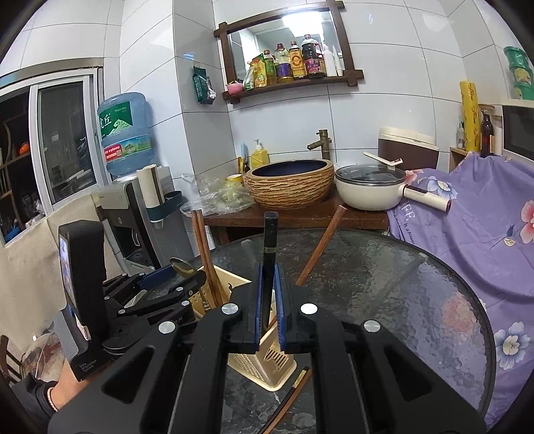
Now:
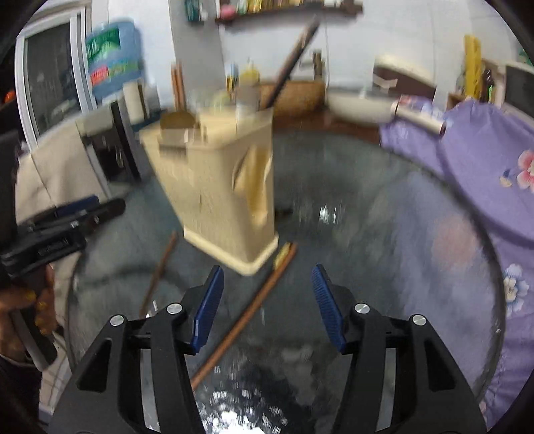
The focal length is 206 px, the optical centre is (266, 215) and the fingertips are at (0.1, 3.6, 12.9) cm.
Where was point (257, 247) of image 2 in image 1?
[280, 375]
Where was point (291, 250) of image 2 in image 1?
[307, 371]
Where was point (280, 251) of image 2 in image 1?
[298, 373]
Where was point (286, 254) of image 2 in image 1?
[303, 374]
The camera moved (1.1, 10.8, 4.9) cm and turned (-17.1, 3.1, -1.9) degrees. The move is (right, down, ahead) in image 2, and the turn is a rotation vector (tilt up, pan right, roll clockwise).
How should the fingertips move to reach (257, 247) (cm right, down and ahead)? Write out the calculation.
Same point in image 1: (280, 375)
Lens distortion: too large to triangulate
Estimated depth ≈ 22.4 cm
Right of the camera = (x - centre x) * depth / focal length = (257 - 266) * 22.4 / 206 = -1.0 cm
Down from the camera = (y - centre y) * depth / focal length = (247 - 215) * 22.4 / 206 = 3.5 cm
From the fingertips = (right, down, depth) - fingertips = (-1.0, 3.5, 22.4) - (0.1, 3.6, 12.9) = (-1.1, -0.1, 9.5) cm
If I closed now, would that point be between the fingertips? no
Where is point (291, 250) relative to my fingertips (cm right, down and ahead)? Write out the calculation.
Same point in image 1: (307, 371)
Lens distortion: too large to triangulate
Estimated depth ≈ 24.5 cm
Right of the camera = (x - centre x) * depth / focal length = (291 - 266) * 24.5 / 206 = 3.0 cm
Down from the camera = (y - centre y) * depth / focal length = (250 - 215) * 24.5 / 206 = 4.2 cm
From the fingertips = (right, down, depth) - fingertips = (3.0, 4.2, 24.5) - (0.1, 3.6, 12.9) = (2.9, 0.6, 11.6) cm
If I closed now, would that point be between the fingertips? no
